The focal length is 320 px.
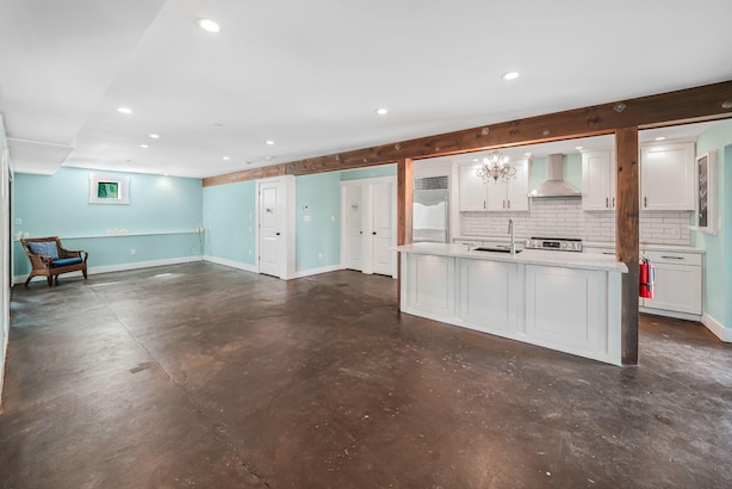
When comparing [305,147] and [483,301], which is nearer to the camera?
[483,301]

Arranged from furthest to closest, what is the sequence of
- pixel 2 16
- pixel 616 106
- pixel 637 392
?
pixel 616 106 → pixel 637 392 → pixel 2 16

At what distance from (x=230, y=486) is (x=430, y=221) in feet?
18.2

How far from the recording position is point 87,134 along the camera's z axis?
421 centimetres

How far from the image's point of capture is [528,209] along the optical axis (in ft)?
18.2

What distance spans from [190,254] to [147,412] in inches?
299

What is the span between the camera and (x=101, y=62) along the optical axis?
1.94m

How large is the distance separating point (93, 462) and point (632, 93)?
15.3 feet

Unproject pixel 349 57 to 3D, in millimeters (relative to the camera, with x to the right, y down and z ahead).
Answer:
(-110, -1273, 2191)

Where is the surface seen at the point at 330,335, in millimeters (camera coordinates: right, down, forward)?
(-400, 1030, 3676)

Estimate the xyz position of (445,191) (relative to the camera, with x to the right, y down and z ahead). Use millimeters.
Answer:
(1540, -1038, 6299)

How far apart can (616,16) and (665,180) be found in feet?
12.3

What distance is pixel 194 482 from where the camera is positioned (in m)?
1.64

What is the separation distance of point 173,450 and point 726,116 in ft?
15.2

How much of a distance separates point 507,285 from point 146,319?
4.51 m

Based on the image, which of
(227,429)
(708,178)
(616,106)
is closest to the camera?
(227,429)

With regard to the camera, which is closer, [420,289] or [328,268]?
[420,289]

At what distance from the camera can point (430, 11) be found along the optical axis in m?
1.69

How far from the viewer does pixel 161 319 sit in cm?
422

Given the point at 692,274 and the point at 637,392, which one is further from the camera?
the point at 692,274

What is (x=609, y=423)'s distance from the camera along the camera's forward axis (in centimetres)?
213

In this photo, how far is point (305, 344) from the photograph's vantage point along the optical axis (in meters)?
3.44

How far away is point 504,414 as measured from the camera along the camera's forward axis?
7.29 ft
